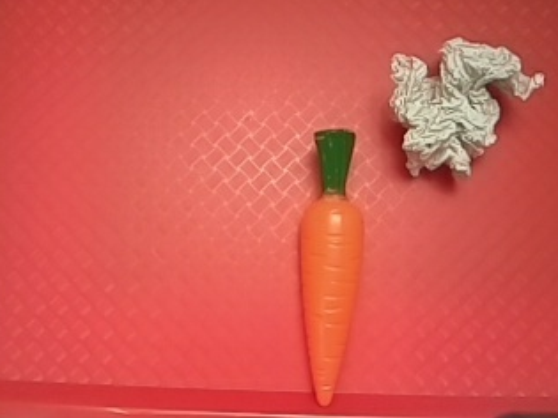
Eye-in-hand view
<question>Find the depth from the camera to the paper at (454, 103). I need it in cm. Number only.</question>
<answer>28.9</answer>
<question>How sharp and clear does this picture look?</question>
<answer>Slightly soft and grainy</answer>
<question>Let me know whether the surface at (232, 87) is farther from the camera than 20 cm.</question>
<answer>yep</answer>
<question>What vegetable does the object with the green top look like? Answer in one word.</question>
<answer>Carrot</answer>
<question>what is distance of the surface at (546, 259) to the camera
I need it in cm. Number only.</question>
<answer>30.0</answer>
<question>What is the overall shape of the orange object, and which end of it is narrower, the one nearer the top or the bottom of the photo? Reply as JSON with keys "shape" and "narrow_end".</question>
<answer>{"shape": "tapered cone", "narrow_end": "bottom"}</answer>
